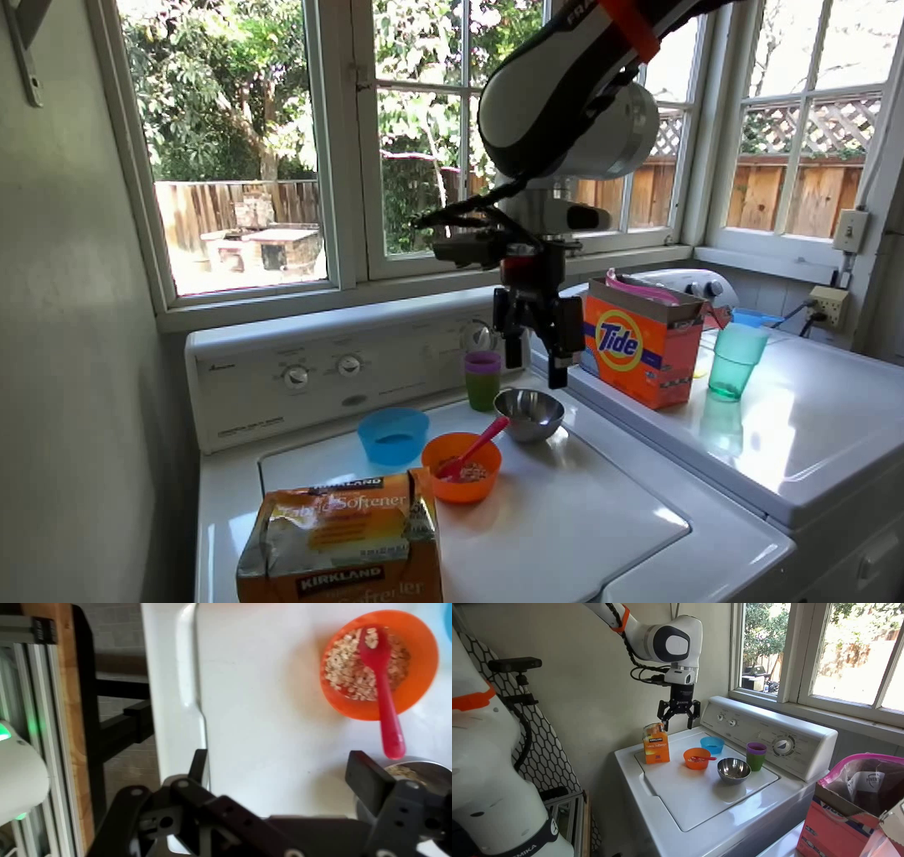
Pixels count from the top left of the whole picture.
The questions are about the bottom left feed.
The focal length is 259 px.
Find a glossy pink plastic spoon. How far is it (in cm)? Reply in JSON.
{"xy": [386, 698], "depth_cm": 28.8}
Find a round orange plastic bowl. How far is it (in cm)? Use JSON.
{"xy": [422, 656], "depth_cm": 29.0}
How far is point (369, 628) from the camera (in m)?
0.31
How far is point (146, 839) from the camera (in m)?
0.11
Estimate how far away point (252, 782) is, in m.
0.41
